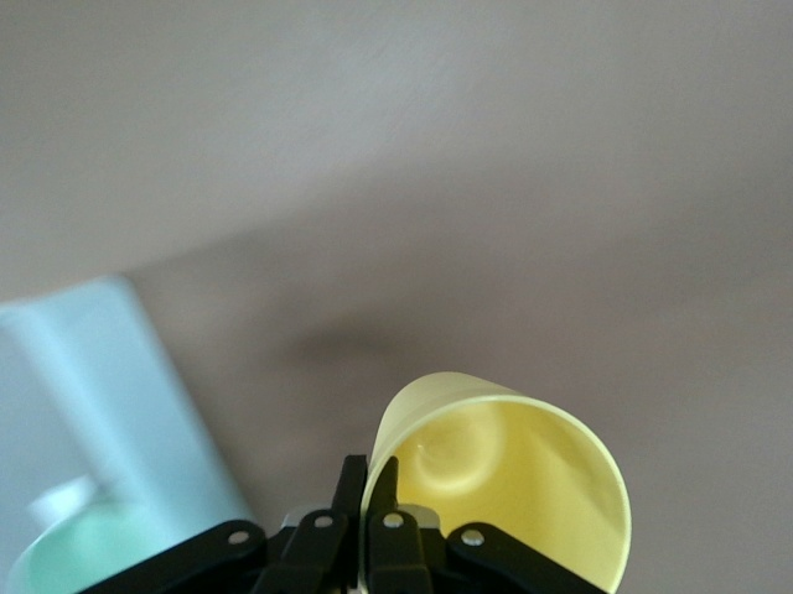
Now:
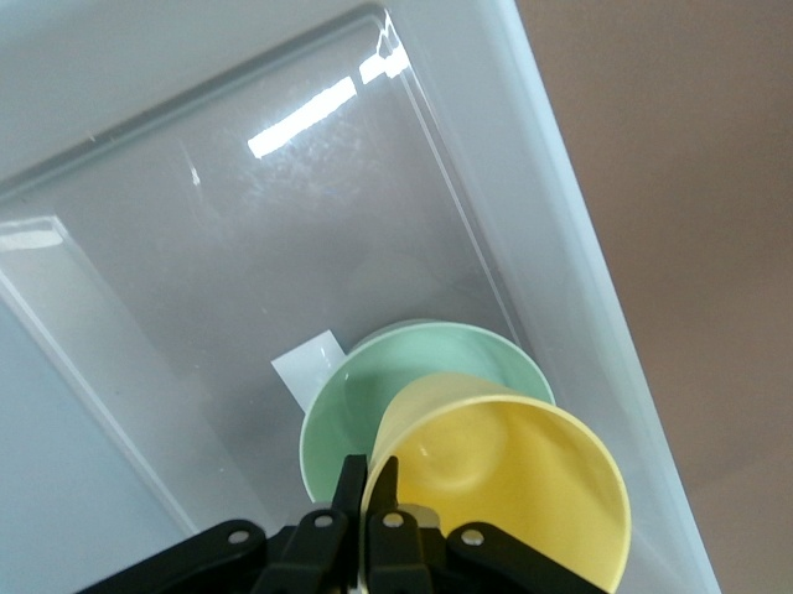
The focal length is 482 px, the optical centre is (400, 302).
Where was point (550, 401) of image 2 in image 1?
hidden
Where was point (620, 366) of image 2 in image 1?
hidden
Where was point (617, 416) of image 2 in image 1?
hidden
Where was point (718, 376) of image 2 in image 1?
hidden
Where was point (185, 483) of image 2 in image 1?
out of view
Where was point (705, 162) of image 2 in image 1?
[370, 394]
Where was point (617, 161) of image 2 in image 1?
[301, 388]
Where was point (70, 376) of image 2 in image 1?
out of view
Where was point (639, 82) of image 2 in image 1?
[316, 340]
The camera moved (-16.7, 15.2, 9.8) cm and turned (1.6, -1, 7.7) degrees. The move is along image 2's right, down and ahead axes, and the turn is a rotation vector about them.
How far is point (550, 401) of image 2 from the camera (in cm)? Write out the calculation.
Same point in image 1: hidden, so can't triangulate
Estimated depth ≈ 21.0 cm
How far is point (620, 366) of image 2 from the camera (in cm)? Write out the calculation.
Same point in image 1: hidden, so can't triangulate
Estimated depth ≈ 27.5 cm
